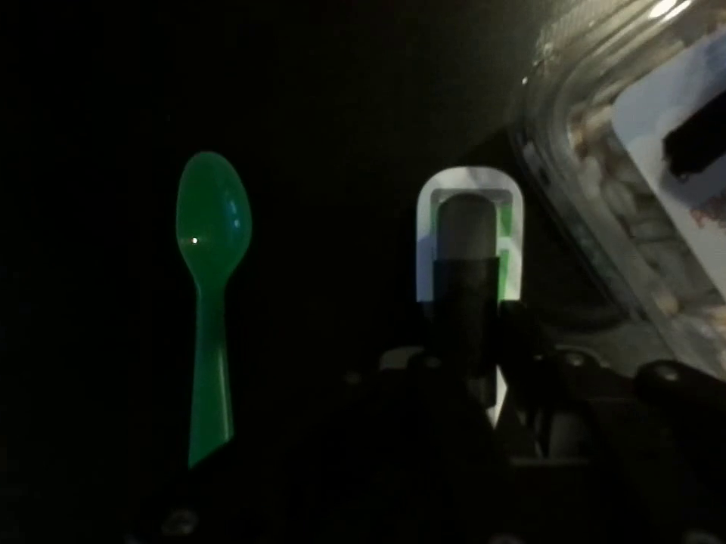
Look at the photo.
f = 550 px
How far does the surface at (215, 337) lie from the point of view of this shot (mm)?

It's about 239 millimetres away.

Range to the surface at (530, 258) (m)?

0.220 metres or so.

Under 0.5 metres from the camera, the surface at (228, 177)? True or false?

True.

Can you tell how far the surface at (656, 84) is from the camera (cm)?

The camera is 15.6 centimetres from the surface at (656, 84).

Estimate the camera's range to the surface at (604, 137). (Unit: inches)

About 6.3 inches.

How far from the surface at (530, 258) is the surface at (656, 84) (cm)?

approx 8.1 centimetres

